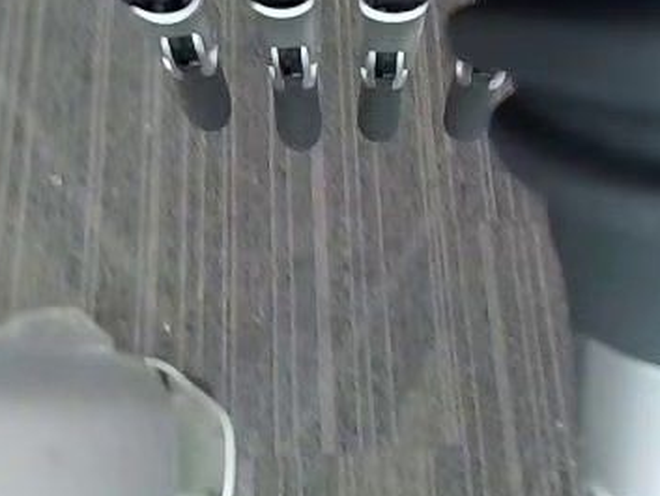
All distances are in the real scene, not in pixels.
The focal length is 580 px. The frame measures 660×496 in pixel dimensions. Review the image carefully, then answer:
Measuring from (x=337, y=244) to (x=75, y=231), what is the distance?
0.751 feet

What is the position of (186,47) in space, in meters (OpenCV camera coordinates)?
(-0.036, -0.051, 0.153)

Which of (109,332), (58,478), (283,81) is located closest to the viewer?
(58,478)

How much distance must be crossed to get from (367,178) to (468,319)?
0.171 m

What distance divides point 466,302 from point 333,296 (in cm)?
13.2

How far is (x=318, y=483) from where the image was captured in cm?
49.9

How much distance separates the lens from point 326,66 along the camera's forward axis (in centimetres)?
61.3

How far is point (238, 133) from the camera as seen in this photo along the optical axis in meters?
0.577

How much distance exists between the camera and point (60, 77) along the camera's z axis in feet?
1.859

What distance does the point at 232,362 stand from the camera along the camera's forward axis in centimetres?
51.8

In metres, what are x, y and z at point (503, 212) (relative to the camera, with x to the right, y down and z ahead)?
(0.182, -0.038, 0.597)

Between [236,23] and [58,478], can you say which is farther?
[236,23]

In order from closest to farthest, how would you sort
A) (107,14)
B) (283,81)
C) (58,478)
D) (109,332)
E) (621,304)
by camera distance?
(621,304) < (58,478) < (283,81) < (109,332) < (107,14)

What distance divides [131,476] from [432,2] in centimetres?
62.1

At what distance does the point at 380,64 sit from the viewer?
157 mm

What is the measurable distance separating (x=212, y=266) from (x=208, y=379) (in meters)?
0.099

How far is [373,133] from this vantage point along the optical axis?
0.186m

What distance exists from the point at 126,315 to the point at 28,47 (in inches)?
10.60

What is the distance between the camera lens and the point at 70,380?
0.528 ft

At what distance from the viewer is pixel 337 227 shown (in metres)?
0.565

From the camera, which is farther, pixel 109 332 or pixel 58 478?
pixel 109 332

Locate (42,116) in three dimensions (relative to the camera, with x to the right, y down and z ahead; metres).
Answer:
(-0.257, -0.118, 0.554)

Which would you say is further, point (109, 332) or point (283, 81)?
point (109, 332)
